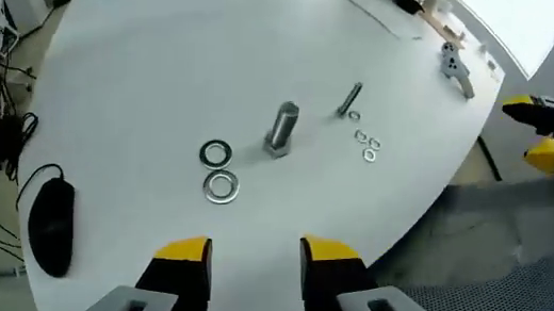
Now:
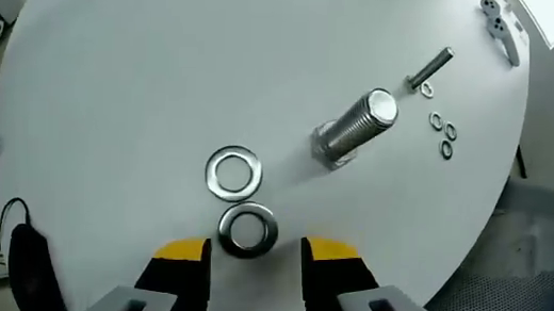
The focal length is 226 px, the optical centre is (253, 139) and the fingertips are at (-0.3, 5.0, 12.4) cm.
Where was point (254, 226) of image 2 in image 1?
[225, 185]
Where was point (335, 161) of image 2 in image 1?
[275, 150]
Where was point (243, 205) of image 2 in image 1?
[219, 172]
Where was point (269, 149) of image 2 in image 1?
[238, 141]
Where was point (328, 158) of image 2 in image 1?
[273, 149]
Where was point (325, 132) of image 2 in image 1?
[270, 132]
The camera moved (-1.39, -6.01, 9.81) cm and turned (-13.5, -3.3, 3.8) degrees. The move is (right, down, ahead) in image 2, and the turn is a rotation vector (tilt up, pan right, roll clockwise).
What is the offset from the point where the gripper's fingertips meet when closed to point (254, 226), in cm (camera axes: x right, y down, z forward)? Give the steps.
Match in image 1: (225, 185)
Lens distortion: small
Corrected for the turn = (225, 185) rotated by (13.5, 3.3, -3.8) degrees = (240, 132)
Parallax in y = 132 - 226 = -94 px
Pixels from centre = 132 - 139 = -7 px
Depth = (focal length * move down - pixels from centre * move ahead) / parallax = (226 * (-6.01) - (-7) * 9.81) / (-94) = (-1358.26 - (-68.67)) / (-94) = -1289.59 / (-94) = 13.7 cm
Right of the camera ~ 0.1 cm
Down from the camera ~ 5.5 cm
Offset = (right, down, depth) - fingertips = (0.1, 5.5, 13.7) - (-0.3, 5.0, 12.4) = (0.4, 0.5, 1.3) cm
Between the fingers? maybe
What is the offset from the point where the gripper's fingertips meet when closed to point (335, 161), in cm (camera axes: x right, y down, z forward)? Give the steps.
Match in image 1: (275, 150)
Lens distortion: small
Corrected for the turn = (275, 150) rotated by (13.5, 3.3, -3.8) degrees = (288, 94)
Parallax in y = 94 - 161 = -67 px
Pixels from centre = 94 - 139 = -45 px
Depth = (focal length * move down - pixels from centre * move ahead) / parallax = (226 * (-6.01) - (-45) * 9.81) / (-67) = (-1358.26 - (-441.45)) / (-67) = -916.81 / (-67) = 13.7 cm
Right of the camera ~ 5.2 cm
Down from the camera ~ 1.4 cm
Offset = (right, down, depth) - fingertips = (5.2, 1.4, 13.7) - (-0.3, 5.0, 12.4) = (5.5, -3.6, 1.3) cm
Between the fingers? no
